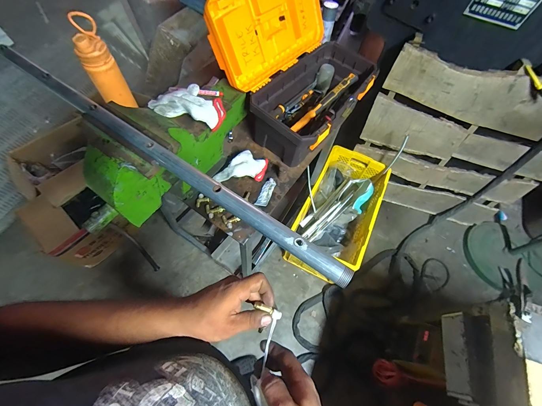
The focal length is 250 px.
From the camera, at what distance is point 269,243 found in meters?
1.317

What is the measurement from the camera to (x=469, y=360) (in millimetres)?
672

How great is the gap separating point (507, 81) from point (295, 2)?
0.880m

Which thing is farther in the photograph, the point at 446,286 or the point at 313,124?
the point at 446,286

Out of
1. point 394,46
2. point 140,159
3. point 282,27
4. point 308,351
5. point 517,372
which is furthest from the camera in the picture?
point 308,351

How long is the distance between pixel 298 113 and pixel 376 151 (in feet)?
2.447

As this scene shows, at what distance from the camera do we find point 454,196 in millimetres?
1419

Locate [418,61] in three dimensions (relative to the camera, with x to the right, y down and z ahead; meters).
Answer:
(0.602, -0.578, 1.004)

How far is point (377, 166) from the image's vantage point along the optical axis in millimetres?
1343

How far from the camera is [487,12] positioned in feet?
2.908

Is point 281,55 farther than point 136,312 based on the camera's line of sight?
Yes

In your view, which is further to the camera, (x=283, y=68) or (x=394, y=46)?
(x=394, y=46)

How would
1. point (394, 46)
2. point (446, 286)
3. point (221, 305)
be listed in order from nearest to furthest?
point (221, 305) < point (394, 46) < point (446, 286)

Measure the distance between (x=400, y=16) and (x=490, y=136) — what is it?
66.4cm

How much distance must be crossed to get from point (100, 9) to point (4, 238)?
1414mm

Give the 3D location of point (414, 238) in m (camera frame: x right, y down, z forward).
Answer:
(0.882, 0.220, 1.515)

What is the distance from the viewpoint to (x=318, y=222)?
132.1cm

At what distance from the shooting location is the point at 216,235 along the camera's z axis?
1.363 metres

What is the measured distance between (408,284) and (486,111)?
919 millimetres

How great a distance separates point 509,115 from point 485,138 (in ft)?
0.401

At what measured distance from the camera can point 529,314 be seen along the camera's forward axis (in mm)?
598

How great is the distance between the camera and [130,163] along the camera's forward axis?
17.76 inches

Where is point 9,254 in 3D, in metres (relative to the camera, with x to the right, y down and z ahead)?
(-1.296, 0.255, 1.222)
